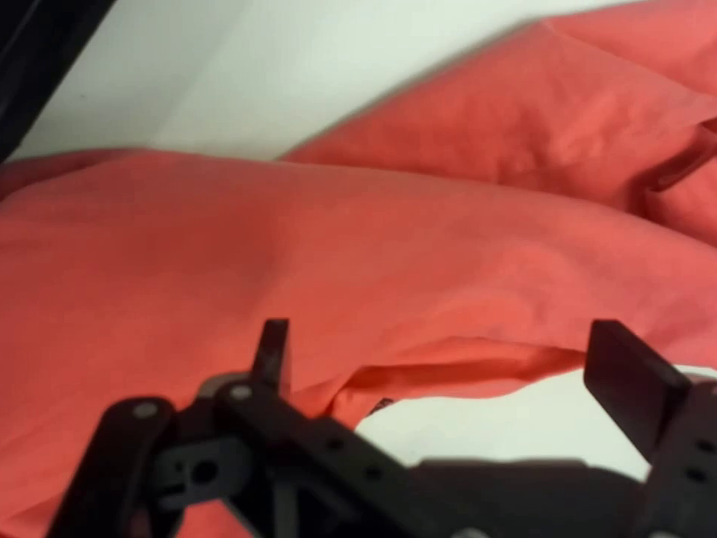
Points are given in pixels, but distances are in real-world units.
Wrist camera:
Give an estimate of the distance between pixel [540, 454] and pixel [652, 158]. Best guess: 17.3 centimeters.
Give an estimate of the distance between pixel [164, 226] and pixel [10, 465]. Best guess: 8.6 centimeters.
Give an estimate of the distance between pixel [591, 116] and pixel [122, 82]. Best guess: 17.0 centimeters.
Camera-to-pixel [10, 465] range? 16.1 centimeters.
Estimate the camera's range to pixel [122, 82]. About 17.5 centimeters.
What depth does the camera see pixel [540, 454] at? I'd estimate 31.5 centimeters.
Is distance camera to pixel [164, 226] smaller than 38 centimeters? yes
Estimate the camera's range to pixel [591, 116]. Maybe 21.5 centimeters.
